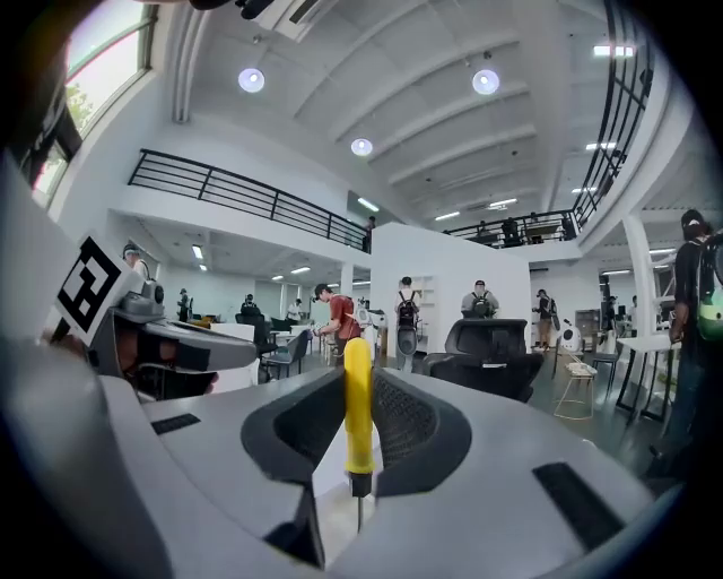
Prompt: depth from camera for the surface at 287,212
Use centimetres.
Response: Around 354.3 cm.

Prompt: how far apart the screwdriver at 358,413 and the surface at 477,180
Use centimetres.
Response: Estimated: 708.3 cm.

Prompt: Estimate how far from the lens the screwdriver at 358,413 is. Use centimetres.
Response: It's about 9.6 cm away.

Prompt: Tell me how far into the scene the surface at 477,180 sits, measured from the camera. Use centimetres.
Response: 465.2 cm or so.

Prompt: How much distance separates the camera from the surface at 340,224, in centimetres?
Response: Around 453.6 cm.

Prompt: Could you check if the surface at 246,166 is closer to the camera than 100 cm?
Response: No

